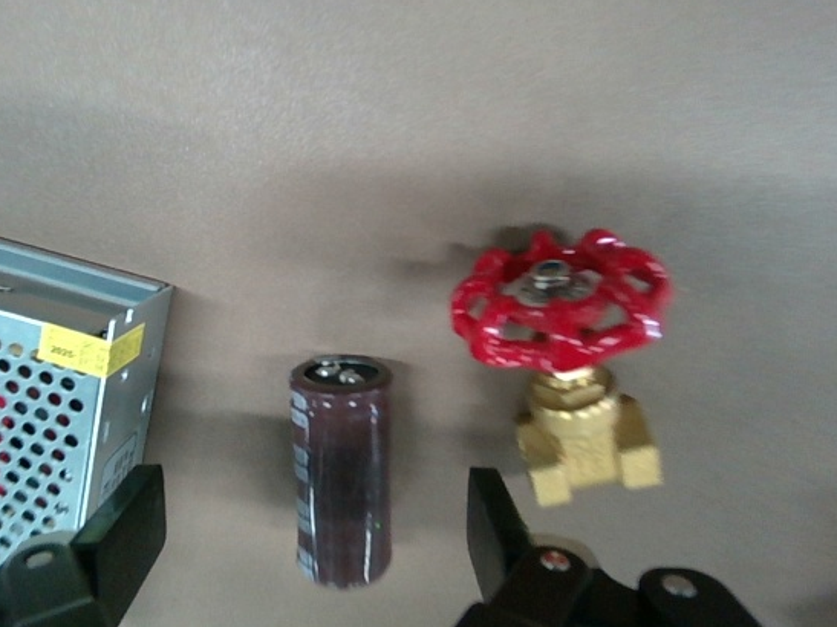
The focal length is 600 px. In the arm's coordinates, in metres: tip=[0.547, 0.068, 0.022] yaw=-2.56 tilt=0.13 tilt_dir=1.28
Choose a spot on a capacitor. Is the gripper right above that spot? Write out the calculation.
Capacitor: at (341, 413)
Spot straight below the gripper: (317, 496)
Gap right in the picture ≈ 0.007 m
Gap up in the picture ≈ 0.025 m
Picture right, in the arm's axes = (cos(yaw), sin(yaw)) = (cos(-2.56), sin(-2.56)) = (-0.836, -0.549)
Picture up, in the arm's axes = (-sin(yaw), cos(yaw)) = (0.549, -0.836)
Move = gap right × picture right + gap up × picture up = 0.007 × (-0.836, -0.549) + 0.025 × (0.549, -0.836) = (0.008, -0.025) m
Target = tip + move = (0.547, 0.068) + (0.008, -0.025) = (0.555, 0.043) m
Length of the move = √(0.008² + (-0.025)²) = 0.026 m
Lined up (within 0.02 m)? 0.026 ≥ 0.02, so no
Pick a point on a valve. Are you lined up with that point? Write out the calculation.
Valve: at (553, 309)
Spot straight below the gripper: (317, 496)
Gap right in the picture ≈ 0.059 m
Gap up in the picture ≈ 0.059 m
Picture right, in the arm's axes = (cos(yaw), sin(yaw)) = (cos(-2.56), sin(-2.56)) = (-0.836, -0.549)
Picture up, in the arm's axes = (-sin(yaw), cos(yaw)) = (0.549, -0.836)
Move = gap right × picture right + gap up × picture up = 0.059 × (-0.836, -0.549) + 0.059 × (0.549, -0.836) = (-0.017, -0.082) m
Target = tip + move = (0.547, 0.068) + (-0.017, -0.082) = (0.530, -0.014) m
Length of the move = √((-0.017)² + (-0.082)²) = 0.084 m
Lined up (within 0.02 m)? 0.084 ≥ 0.02, so no
